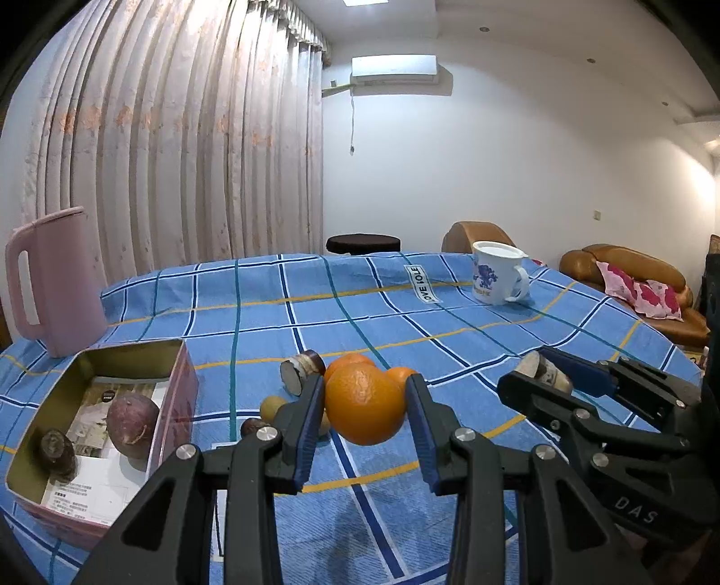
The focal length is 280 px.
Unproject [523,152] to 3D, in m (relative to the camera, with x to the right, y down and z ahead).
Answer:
(1.517, -1.492, 1.978)

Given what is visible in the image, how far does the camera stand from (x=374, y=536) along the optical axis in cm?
11.5

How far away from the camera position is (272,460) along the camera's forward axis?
0.07 m

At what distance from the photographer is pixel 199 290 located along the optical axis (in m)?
0.40

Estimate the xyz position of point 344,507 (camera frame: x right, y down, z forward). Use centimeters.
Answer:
(-1.1, 11.7, 13.4)

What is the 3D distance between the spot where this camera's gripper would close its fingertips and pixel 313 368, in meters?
0.11

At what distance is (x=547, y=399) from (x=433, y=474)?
2.88 inches

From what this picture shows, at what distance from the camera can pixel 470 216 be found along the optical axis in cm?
237.4

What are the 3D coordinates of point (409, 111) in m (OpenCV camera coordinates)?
(0.439, -1.864, 2.089)

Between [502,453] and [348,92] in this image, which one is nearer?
[502,453]

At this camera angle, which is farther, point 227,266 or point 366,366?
point 227,266

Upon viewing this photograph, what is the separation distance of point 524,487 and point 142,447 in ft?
0.69

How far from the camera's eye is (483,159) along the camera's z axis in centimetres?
211.9

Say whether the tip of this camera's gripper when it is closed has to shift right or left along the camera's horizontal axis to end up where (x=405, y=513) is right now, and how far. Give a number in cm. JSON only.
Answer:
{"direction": "right", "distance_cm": 2.6}

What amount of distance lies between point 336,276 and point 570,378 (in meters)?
0.38

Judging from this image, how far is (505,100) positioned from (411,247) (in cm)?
183.8

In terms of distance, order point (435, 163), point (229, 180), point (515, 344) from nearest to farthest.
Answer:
1. point (515, 344)
2. point (229, 180)
3. point (435, 163)

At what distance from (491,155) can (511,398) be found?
2.70 m

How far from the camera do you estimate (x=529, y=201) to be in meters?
2.15

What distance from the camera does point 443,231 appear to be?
2.50m

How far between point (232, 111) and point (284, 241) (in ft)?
3.66

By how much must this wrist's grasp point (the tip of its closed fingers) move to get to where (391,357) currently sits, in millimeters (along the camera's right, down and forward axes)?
(31, 16, 163)

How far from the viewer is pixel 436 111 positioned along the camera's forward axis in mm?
2027

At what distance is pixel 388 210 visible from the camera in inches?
99.81

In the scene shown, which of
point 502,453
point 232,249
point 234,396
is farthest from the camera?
point 232,249

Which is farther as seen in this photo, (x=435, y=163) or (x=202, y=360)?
(x=435, y=163)

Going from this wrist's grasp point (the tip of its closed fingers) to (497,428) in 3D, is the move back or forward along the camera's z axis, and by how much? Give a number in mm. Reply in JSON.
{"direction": "forward", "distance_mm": 59}
